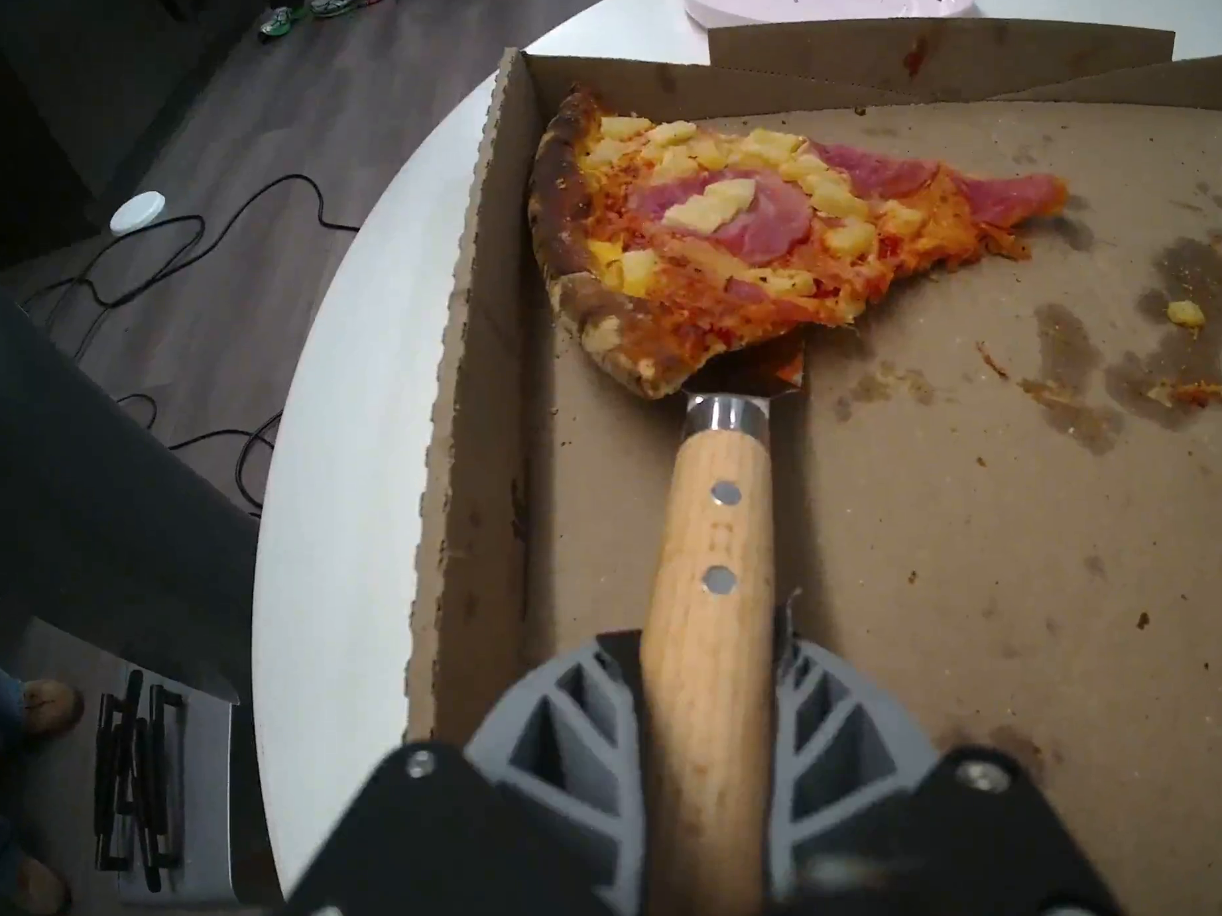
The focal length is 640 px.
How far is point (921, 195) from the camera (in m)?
0.24
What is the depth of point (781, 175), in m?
0.25
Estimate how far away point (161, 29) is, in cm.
175.8
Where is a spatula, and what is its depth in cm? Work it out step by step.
Pixel: (709, 610)
Opposite edges: (641, 684), (773, 686)
Apparent size = √((773 − 641)² + (686 − 684)²) = 132 px
Real size ≈ 2.0 cm
Distance = focal length × real size / apparent size = 640 × 2.0 / 132 = 9.7 cm
